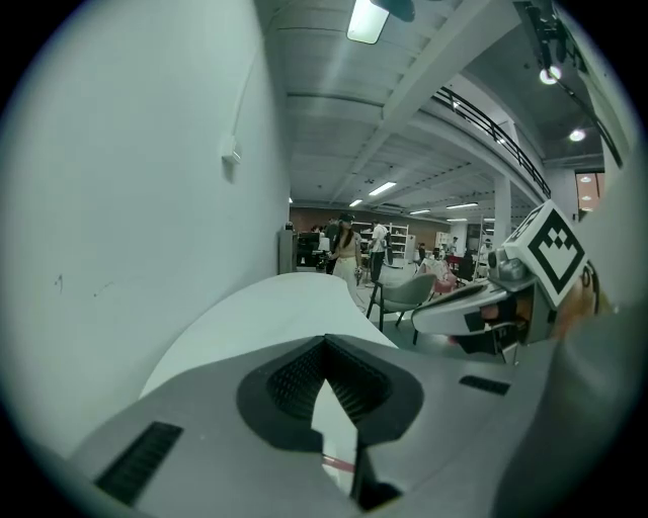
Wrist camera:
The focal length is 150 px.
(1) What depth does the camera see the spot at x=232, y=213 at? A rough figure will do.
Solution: 23 in
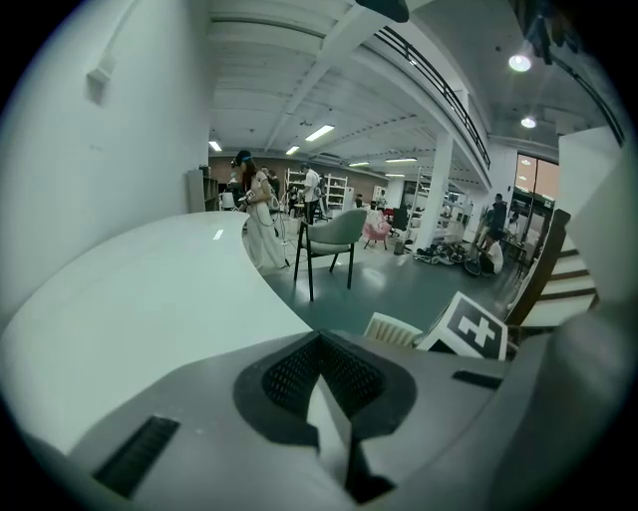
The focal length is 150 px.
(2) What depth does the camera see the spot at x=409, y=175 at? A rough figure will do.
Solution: 178 in
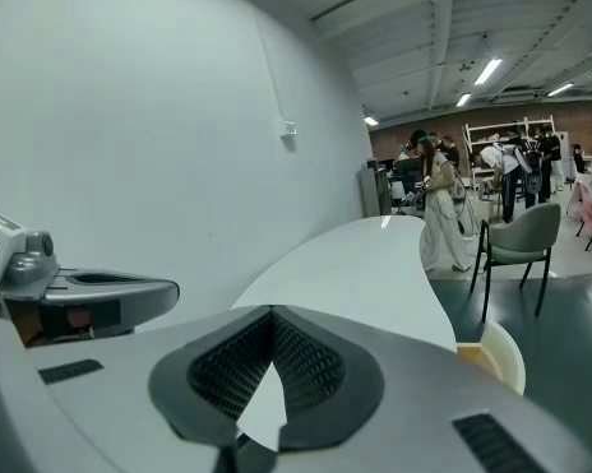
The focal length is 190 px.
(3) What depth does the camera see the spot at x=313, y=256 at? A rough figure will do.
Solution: 33 in
